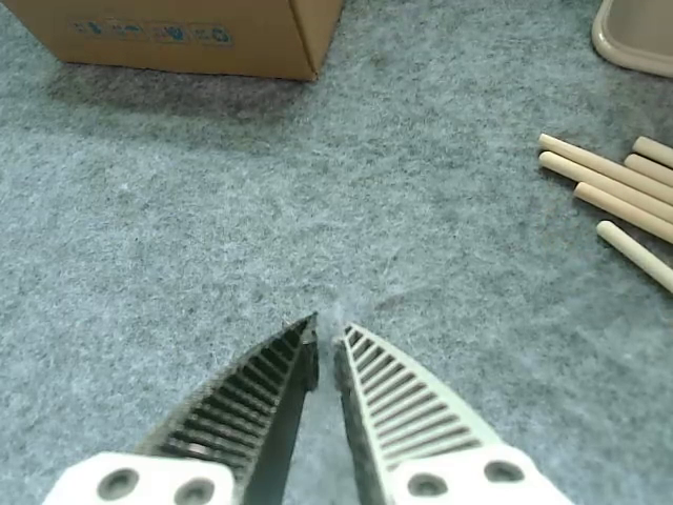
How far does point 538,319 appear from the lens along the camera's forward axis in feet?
0.510

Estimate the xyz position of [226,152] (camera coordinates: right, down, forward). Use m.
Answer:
(-0.046, -0.042, 0.204)

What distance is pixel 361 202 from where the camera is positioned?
7.22 inches

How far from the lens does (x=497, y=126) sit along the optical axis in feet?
0.612

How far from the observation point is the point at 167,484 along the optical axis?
0.222ft

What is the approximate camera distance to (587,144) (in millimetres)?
177

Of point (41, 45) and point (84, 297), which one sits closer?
point (84, 297)

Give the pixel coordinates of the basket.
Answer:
[636, 54]

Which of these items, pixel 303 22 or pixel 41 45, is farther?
pixel 41 45

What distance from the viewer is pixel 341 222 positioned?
0.181 m

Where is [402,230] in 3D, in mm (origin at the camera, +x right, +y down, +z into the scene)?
(25, -7, 176)

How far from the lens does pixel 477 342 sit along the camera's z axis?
15.6 centimetres

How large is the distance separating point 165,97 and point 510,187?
15.9 centimetres

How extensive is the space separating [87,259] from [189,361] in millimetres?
67

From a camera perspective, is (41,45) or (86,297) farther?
(41,45)

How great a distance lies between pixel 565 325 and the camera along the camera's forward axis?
6.05 inches

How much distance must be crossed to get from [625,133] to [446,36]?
8.4 centimetres

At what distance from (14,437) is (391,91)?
196mm
